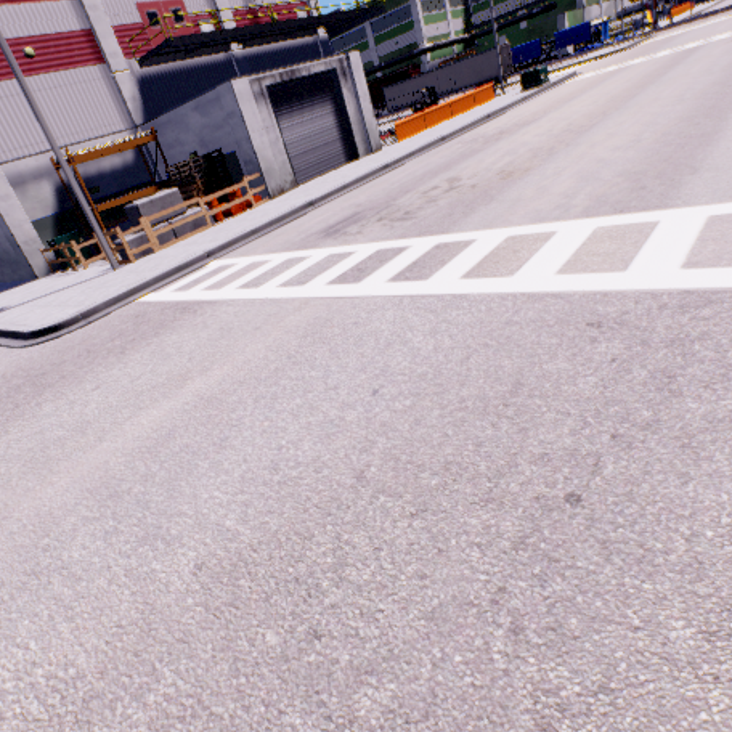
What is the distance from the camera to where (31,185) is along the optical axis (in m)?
22.3

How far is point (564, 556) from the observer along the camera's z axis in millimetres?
3157

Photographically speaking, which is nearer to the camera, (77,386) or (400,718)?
(400,718)

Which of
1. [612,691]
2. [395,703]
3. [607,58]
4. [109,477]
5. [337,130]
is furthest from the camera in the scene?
[607,58]

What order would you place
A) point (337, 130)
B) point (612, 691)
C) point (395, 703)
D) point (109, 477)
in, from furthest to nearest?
point (337, 130) > point (109, 477) > point (395, 703) > point (612, 691)

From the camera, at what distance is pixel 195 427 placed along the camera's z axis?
19.5ft

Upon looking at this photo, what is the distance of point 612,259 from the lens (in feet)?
22.8

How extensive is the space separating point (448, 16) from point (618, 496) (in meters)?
91.6

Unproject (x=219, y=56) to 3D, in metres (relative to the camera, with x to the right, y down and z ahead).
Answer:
(-8.57, -17.83, 29.41)

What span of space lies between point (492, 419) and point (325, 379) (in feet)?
7.40

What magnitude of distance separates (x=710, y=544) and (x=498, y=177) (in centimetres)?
1248

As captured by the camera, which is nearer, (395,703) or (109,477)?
(395,703)

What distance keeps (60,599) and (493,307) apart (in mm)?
5524

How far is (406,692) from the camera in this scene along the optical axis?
2.66 meters

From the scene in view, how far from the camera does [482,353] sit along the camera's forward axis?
5.64 meters

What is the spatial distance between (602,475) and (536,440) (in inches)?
23.6

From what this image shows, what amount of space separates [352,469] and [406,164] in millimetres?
19927

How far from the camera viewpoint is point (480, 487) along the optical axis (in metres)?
3.85

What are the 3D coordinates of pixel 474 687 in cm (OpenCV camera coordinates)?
(54, 162, 260)

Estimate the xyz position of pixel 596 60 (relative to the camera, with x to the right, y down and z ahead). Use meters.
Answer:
(19.94, -26.72, 46.93)

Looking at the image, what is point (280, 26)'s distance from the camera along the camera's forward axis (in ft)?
94.4

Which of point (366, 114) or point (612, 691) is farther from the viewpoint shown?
point (366, 114)

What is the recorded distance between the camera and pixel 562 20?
70.3 metres
